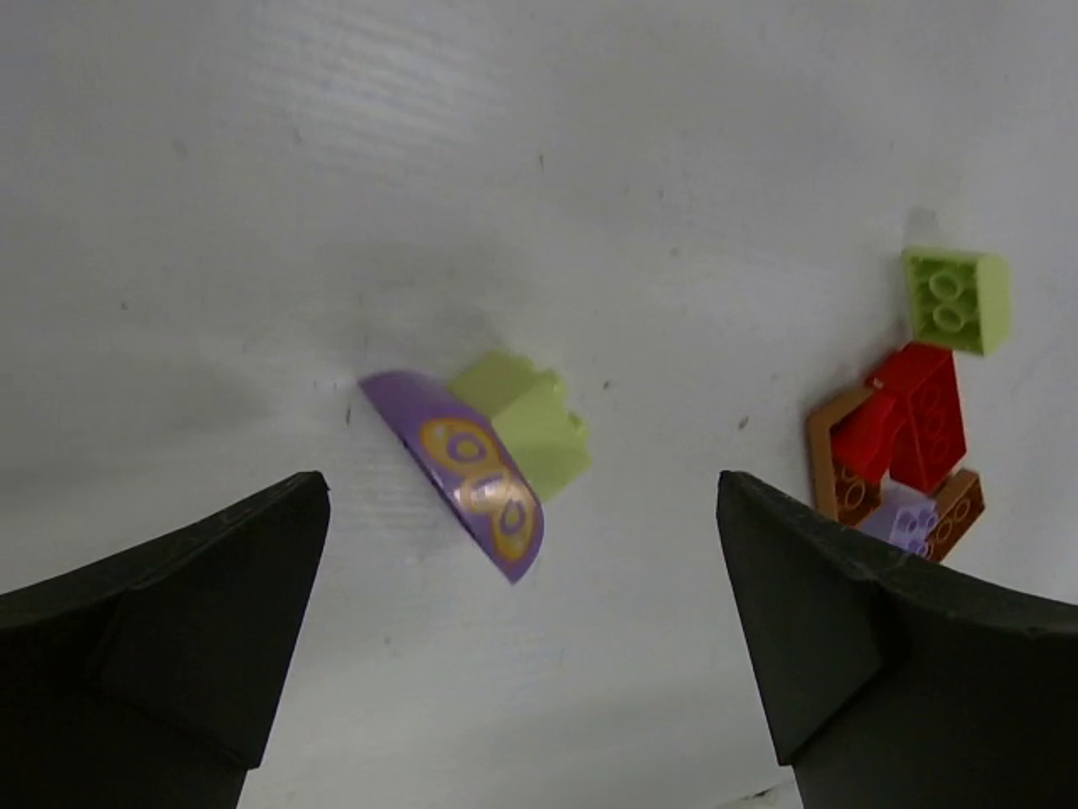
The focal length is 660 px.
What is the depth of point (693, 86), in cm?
20.1
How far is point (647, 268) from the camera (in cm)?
21.3
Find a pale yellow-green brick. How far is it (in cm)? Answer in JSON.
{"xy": [529, 422], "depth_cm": 17.0}
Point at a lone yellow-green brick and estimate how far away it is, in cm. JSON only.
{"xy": [954, 300], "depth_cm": 27.1}
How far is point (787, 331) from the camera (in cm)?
25.5
